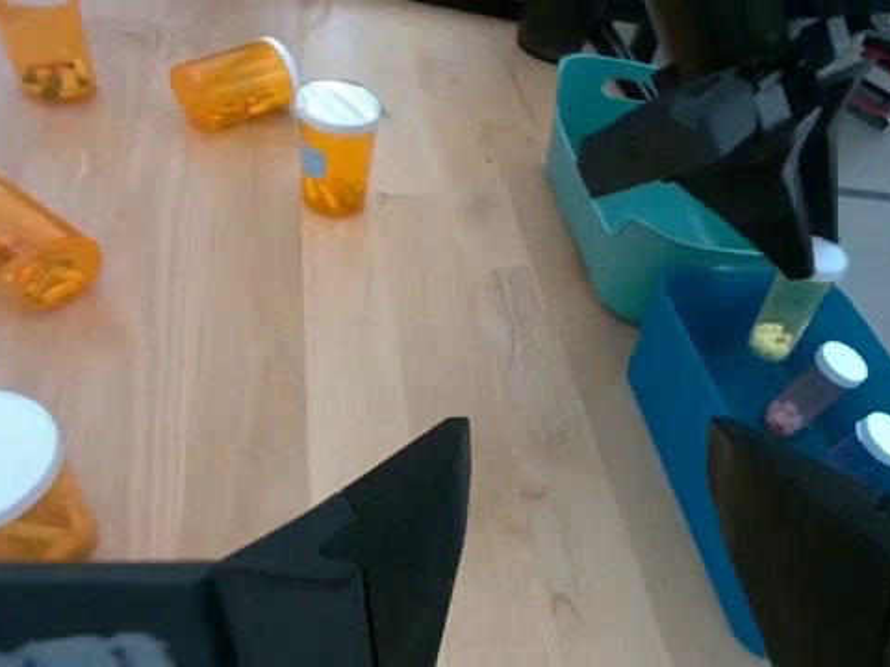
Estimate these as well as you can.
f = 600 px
> How far left/right must the TCP travel to sit in line with the teal bin at pixel column 648, row 234? A rough figure will do.
right 5 centimetres
> if the hand moves 30 centimetres straight ahead, does it still fall short of the teal bin at pixel column 648, row 234
Answer yes or no.
no
